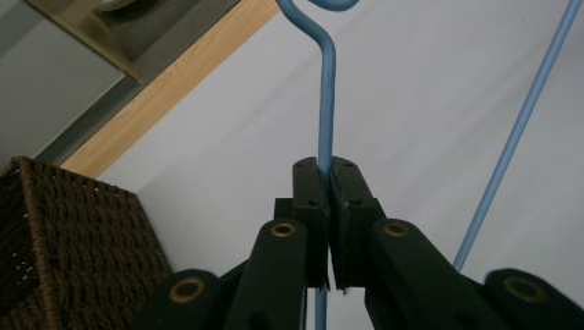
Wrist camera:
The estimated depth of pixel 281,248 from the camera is 6.7 cm.
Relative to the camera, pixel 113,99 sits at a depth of 132.1 cm.
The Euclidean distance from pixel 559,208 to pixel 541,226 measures 1.8 cm.
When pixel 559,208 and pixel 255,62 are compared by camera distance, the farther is pixel 255,62.
